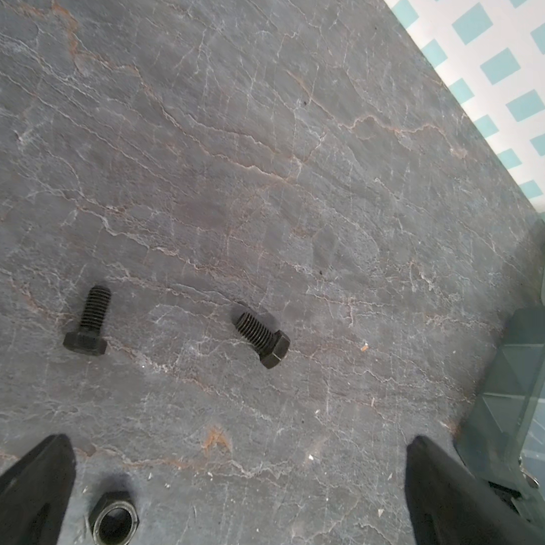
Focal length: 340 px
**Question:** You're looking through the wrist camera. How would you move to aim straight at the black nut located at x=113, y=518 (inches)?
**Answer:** Left 2.4 inches, down 3.7 inches

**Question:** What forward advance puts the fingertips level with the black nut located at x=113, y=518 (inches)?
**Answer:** 1.5 inches

